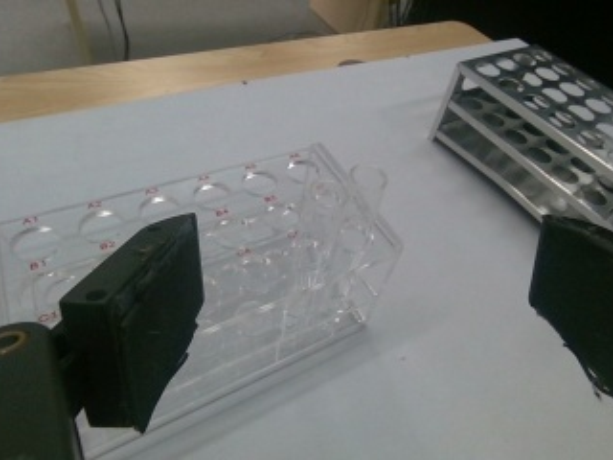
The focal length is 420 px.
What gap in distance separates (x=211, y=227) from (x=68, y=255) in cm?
5.6

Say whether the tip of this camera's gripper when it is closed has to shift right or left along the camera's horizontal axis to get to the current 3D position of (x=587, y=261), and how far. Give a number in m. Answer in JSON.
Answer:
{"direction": "right", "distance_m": 0.039}

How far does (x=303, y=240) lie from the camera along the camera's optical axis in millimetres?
183

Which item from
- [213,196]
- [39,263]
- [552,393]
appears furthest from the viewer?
[552,393]

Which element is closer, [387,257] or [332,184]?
[387,257]

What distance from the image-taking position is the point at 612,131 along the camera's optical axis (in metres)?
0.273

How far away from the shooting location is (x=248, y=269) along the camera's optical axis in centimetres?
16.9

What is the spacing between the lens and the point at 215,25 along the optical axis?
6.349 feet

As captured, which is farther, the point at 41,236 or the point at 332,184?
the point at 332,184

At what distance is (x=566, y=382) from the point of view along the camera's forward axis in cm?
22.9

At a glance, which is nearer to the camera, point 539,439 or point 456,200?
point 539,439

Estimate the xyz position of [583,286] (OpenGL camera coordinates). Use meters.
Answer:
(0.053, -0.011, -0.077)

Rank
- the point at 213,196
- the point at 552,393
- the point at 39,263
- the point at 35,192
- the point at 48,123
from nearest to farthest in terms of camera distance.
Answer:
the point at 39,263 → the point at 213,196 → the point at 552,393 → the point at 35,192 → the point at 48,123

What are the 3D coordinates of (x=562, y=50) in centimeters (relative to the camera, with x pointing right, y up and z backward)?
(63.5, 44.5, -99.9)

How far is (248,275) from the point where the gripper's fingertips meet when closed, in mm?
70

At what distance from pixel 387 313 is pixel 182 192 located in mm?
136

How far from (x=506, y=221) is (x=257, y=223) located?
0.215 m

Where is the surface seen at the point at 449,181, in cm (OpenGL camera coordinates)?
(11.6, 4.0, -33.4)

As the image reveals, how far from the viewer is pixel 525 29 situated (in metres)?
1.075

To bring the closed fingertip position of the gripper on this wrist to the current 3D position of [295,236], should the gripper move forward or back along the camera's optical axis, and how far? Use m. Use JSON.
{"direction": "forward", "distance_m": 0.072}

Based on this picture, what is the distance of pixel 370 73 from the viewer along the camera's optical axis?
0.431m

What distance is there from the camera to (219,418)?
0.198 m

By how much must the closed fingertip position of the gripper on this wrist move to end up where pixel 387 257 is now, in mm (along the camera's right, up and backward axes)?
(22, -10, -74)

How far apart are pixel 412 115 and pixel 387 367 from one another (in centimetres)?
25.2

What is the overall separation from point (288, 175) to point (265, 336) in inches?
3.12

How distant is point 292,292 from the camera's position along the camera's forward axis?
16.8 centimetres
